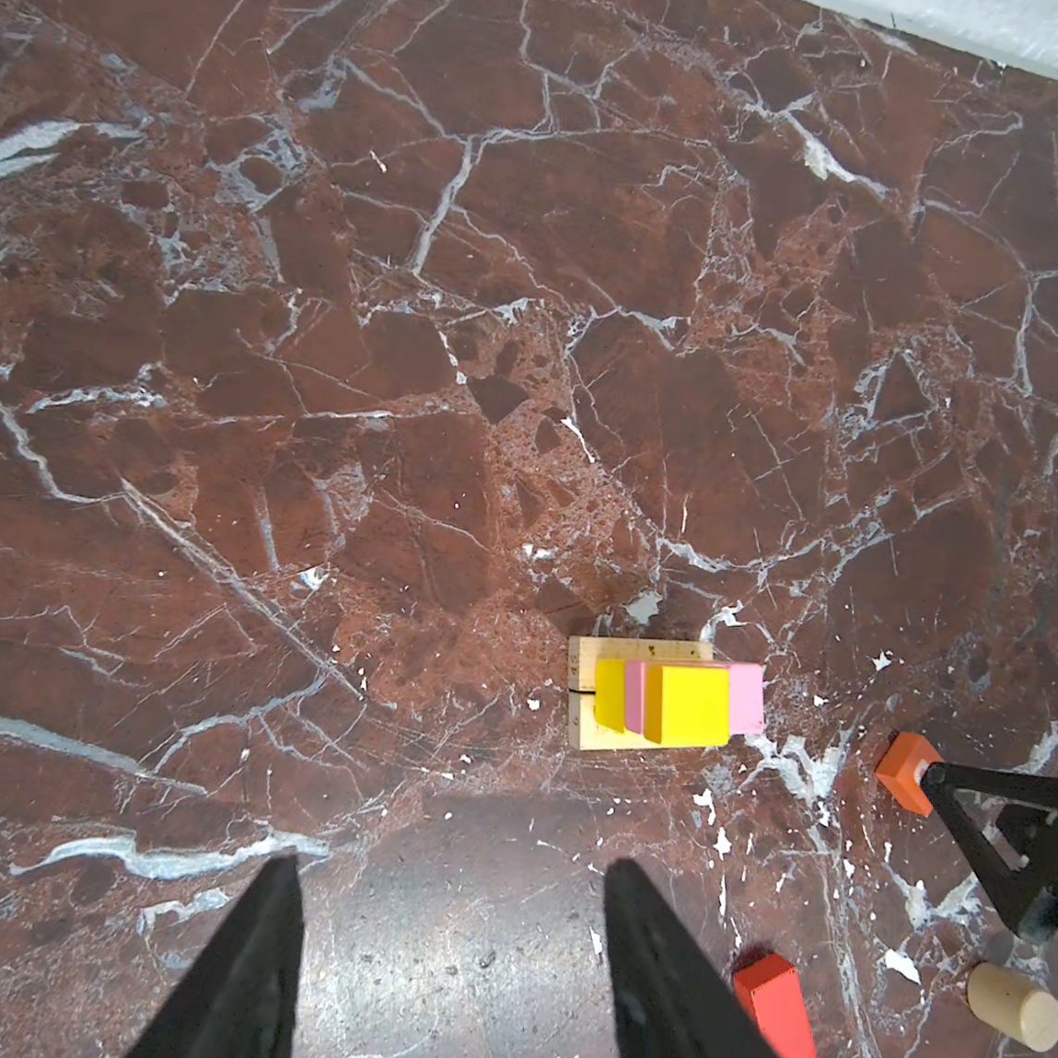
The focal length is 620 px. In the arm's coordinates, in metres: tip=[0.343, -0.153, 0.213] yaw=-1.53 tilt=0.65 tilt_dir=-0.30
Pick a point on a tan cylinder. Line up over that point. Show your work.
Tan cylinder: at (1014, 1005)
Where the gripper would land: (348, 729)
Gap right in the picture ≈ 0.358 m
Gap up in the picture ≈ -0.148 m
Picture right, in the arm's axes = (cos(yaw), sin(yaw)) = (cos(-1.53), sin(-1.53)) = (0.041, -0.999)
Picture up, in the arm's axes = (-sin(yaw), cos(yaw)) = (0.999, 0.041)
Move = gap right × picture right + gap up × picture up = 0.358 × (0.041, -0.999) + (-0.148) × (0.999, 0.041) = (-0.133, -0.364) m
Target = tip + move = (0.343, -0.153) + (-0.133, -0.364) = (0.210, -0.517) m
Distance to move = √((-0.133)² + (-0.364)²) = 0.388 m
Already lined up (within 0.02 m)? 0.388 ≥ 0.02, so no
